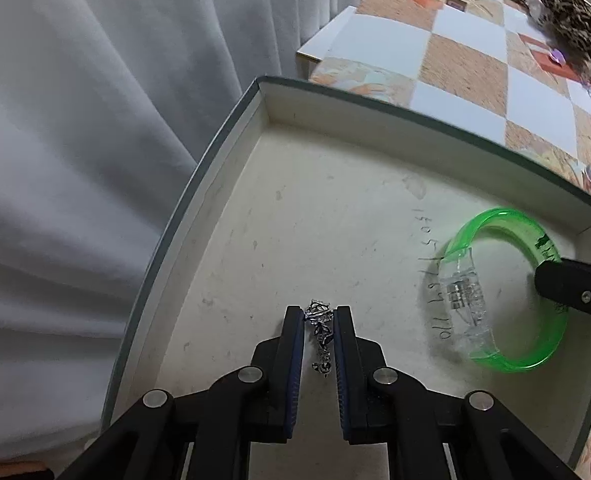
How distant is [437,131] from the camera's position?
12.9 centimetres

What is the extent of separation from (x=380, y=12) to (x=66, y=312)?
51.5 centimetres

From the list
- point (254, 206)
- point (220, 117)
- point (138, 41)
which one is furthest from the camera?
point (220, 117)

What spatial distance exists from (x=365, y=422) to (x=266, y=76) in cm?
15.1

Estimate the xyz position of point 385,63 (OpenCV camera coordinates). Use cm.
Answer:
(5.9, -11.9, 17.8)

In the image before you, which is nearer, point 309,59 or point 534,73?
point 534,73

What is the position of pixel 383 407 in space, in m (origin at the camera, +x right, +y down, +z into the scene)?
(0.021, 0.042, 0.067)

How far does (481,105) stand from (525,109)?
4.0 centimetres

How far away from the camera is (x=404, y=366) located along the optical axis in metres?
0.123

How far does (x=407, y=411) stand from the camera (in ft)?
0.197

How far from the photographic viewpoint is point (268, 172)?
0.519 ft

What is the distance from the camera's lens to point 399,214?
0.470 feet

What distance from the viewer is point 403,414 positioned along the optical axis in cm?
5.9

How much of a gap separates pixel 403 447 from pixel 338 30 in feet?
2.871

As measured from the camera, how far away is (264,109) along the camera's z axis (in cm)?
15.2

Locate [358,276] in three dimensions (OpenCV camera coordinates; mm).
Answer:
(28, 16, 138)

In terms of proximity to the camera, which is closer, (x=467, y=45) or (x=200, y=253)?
(x=200, y=253)

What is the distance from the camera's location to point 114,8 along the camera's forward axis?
0.728 feet

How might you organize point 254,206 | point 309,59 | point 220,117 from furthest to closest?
point 309,59
point 220,117
point 254,206

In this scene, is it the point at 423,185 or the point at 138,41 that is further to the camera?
the point at 138,41

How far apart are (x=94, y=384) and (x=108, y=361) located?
6.7cm

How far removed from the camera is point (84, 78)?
241 mm

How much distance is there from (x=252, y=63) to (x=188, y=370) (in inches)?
20.12
